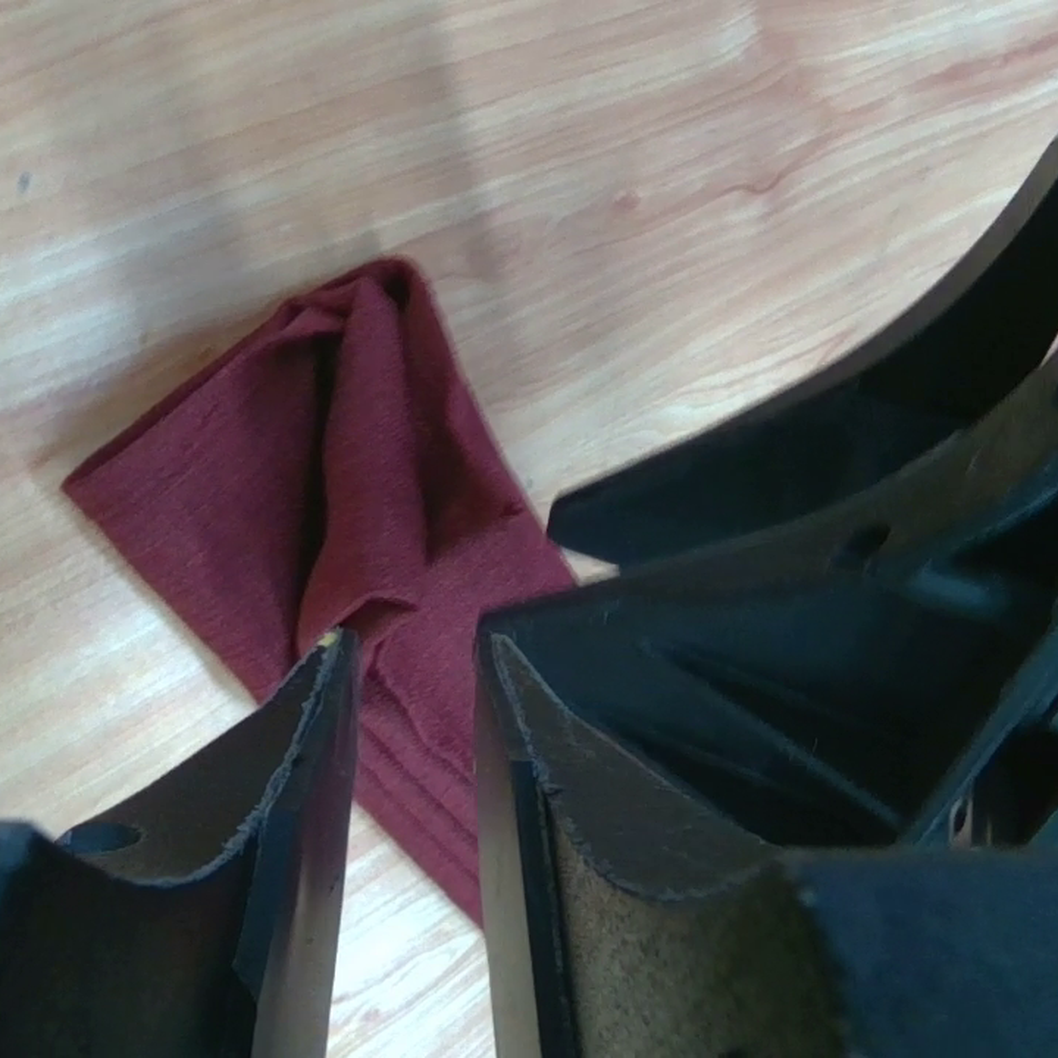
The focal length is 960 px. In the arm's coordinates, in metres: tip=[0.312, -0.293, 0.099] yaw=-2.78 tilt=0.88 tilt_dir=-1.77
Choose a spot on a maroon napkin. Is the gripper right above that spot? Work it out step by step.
Maroon napkin: pixel (306, 497)
Going straight down, the gripper lands at: (225, 573)
Gap right in the picture ~ 0.021 m
Gap up in the picture ~ 0.017 m
Picture right, in the arm's axes = (cos(yaw), sin(yaw)) = (cos(-2.78), sin(-2.78)) = (-0.935, -0.354)
Picture up, in the arm's axes = (-sin(yaw), cos(yaw)) = (0.354, -0.935)
Move = gap right * picture right + gap up * picture up = 0.021 * (-0.935, -0.354) + 0.017 * (0.354, -0.935) = (-0.014, -0.023) m
New position = tip + move = (0.312, -0.293) + (-0.014, -0.023) = (0.298, -0.316) m
Distance to move = sqrt((-0.014)**2 + (-0.023)**2) = 0.027 m
Lined up (within 0.02 m)? 0.027 >= 0.02, so no
